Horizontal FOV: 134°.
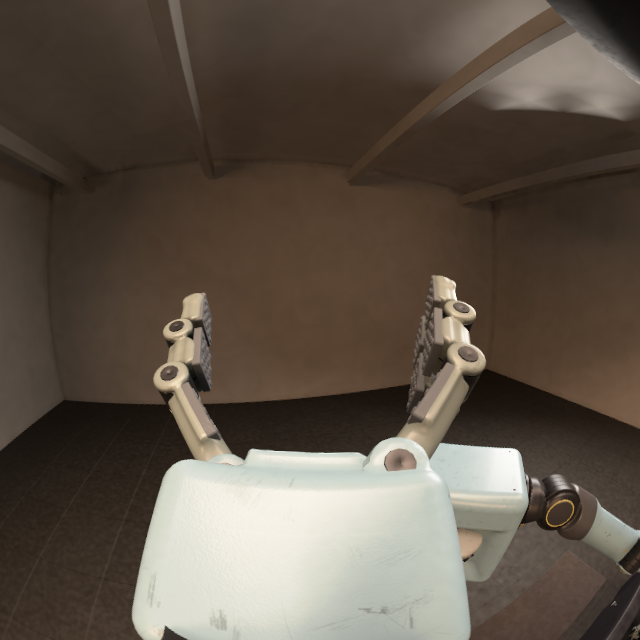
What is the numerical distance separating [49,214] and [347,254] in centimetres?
485.9

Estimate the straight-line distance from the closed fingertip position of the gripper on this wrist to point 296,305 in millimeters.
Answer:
3666

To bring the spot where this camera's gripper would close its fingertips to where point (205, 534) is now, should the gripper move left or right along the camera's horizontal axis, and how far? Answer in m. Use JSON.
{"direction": "left", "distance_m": 0.019}

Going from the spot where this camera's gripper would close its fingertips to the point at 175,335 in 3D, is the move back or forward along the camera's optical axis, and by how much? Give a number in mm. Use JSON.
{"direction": "back", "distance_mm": 36}

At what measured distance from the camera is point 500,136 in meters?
2.17

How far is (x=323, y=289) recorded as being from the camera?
12.662 feet

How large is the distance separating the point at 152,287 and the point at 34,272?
6.771 feet

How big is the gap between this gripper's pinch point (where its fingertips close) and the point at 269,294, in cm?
361.3

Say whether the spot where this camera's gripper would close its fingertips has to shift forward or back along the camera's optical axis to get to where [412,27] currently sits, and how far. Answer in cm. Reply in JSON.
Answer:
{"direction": "forward", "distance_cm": 84.4}

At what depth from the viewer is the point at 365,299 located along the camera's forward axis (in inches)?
159.16

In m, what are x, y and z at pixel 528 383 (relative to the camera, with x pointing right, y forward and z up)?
(3.802, 3.895, -1.158)

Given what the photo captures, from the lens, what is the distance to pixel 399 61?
1.38 m

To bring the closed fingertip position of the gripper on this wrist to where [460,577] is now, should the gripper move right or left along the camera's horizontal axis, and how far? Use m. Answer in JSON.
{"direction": "right", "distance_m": 0.029}

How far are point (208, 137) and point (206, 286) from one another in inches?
76.31

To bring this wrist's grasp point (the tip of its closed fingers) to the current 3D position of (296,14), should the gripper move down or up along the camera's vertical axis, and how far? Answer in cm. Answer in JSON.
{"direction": "up", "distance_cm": 193.3}

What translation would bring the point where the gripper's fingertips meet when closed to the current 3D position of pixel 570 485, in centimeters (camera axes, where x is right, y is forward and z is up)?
(50.3, 16.3, -33.7)

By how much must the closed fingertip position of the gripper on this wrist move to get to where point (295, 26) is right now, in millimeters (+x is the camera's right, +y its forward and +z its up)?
(-161, 916, 1949)

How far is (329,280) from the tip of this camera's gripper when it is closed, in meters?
3.76

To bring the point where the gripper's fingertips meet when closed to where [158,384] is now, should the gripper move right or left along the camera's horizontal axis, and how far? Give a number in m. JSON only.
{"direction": "left", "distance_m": 0.057}

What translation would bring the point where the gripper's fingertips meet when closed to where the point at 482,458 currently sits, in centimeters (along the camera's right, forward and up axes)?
(35.0, 31.7, -30.3)
